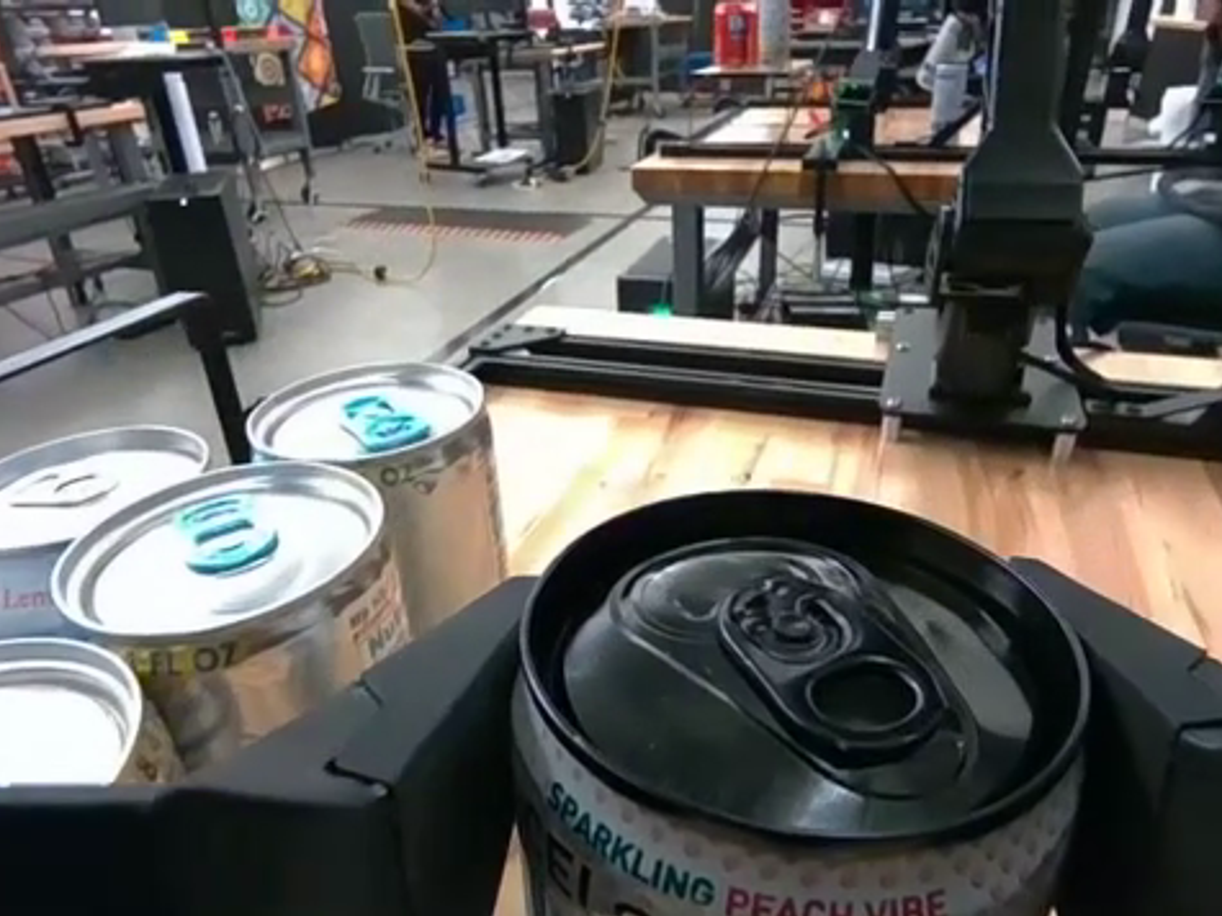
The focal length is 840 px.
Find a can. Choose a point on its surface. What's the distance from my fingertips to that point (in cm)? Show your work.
Where the fingertips would meet: at (730, 615), depth ≈ 11.0 cm
Can: at (227, 580), depth ≈ 13.0 cm
Forward = object depth − fingertip depth = 13.0 − 11.0 = 2.0 cm
Right of the fingertips ≈ -7.7 cm
Down from the fingertips ≈ -0.2 cm
Total distance = √(forward² + right² + down²) = √(2.0² + (-7.7)² + (-0.2)²) = 8.0 cm
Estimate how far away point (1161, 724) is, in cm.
6.5
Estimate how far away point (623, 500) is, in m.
0.495
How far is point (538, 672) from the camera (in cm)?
8.1
